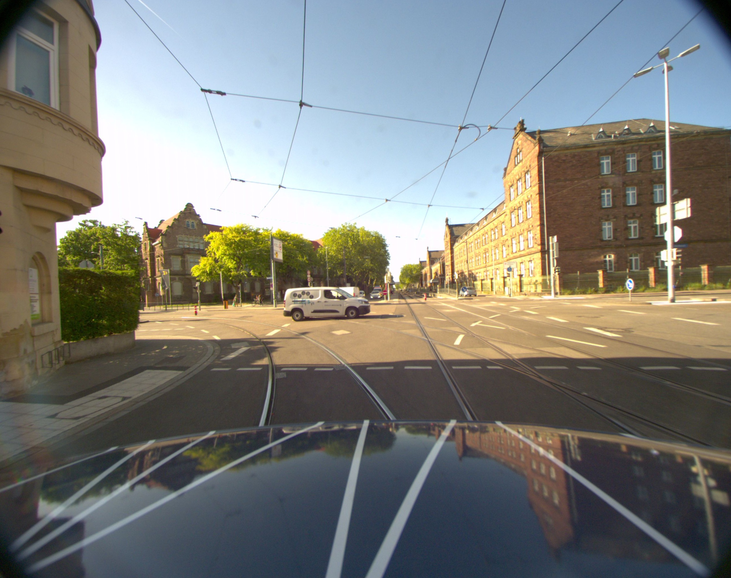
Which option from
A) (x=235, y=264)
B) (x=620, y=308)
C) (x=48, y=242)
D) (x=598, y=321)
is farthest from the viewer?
(x=235, y=264)

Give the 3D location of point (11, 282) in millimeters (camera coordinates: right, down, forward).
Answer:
(-6034, -154, 4361)

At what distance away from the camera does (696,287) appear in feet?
88.0

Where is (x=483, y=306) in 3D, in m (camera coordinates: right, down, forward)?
(8.70, 1.06, 19.12)

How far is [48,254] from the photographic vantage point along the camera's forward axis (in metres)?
5.81

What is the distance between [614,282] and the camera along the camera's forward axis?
29.7m

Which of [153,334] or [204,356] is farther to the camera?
[153,334]

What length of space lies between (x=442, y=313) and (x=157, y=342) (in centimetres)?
1390

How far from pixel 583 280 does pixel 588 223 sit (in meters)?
6.59

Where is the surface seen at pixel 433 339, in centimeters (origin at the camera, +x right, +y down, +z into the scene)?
(211, 149, 811)

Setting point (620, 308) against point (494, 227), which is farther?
point (494, 227)

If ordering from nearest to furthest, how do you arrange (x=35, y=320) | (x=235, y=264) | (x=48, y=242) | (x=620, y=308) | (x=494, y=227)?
(x=35, y=320) < (x=48, y=242) < (x=620, y=308) < (x=235, y=264) < (x=494, y=227)

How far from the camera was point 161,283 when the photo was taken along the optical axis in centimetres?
4453

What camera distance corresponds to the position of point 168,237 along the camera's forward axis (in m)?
49.2

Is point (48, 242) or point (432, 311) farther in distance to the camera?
point (432, 311)

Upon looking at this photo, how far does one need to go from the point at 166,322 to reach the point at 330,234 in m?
40.6

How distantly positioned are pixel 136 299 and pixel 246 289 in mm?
49988

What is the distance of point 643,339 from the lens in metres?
7.02

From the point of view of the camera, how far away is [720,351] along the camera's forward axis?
18.9ft

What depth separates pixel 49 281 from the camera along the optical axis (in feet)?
19.1

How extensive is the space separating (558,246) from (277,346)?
28914mm

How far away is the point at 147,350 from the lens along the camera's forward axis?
27.6 feet

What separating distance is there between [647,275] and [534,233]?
11.8 m
